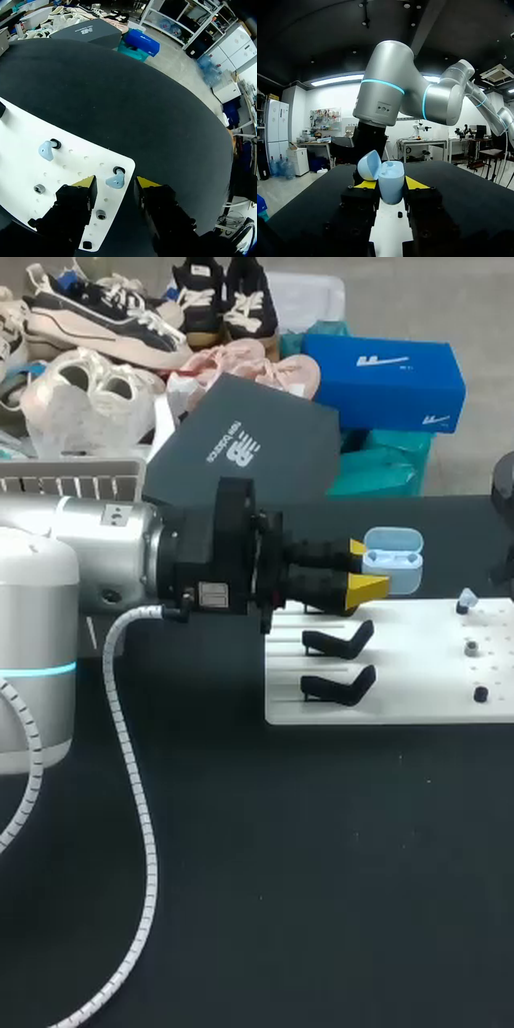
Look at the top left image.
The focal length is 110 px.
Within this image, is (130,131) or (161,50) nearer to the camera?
(130,131)

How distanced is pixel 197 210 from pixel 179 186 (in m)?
0.102

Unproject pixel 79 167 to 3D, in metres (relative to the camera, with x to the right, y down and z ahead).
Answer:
(-0.056, 0.045, 0.115)

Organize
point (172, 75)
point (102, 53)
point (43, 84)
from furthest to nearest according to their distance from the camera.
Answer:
point (172, 75) > point (102, 53) > point (43, 84)

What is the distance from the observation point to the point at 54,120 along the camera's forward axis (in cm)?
12.5

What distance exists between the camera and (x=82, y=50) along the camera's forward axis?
172 millimetres

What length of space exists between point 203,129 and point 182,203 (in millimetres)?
162

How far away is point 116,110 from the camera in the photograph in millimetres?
158

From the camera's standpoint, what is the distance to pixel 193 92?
153.9 cm

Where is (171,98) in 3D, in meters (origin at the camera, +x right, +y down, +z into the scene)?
(0.084, -0.057, 0.202)

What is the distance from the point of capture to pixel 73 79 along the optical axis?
0.149 meters

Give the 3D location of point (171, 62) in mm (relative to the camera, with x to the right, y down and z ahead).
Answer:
(748, -1120, 1587)

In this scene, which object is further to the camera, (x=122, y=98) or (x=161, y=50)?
(x=161, y=50)

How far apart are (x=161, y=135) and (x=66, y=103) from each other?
148 millimetres

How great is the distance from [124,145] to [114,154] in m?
0.021

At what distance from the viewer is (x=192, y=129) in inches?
7.92

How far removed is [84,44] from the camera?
17.9 centimetres

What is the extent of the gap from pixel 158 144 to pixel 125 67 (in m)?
0.148

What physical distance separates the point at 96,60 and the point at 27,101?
13.8 cm

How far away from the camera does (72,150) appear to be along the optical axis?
0.118 metres

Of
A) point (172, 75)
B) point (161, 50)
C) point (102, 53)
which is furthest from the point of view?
point (161, 50)

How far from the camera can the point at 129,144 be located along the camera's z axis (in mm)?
150

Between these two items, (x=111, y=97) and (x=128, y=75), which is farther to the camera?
(x=128, y=75)
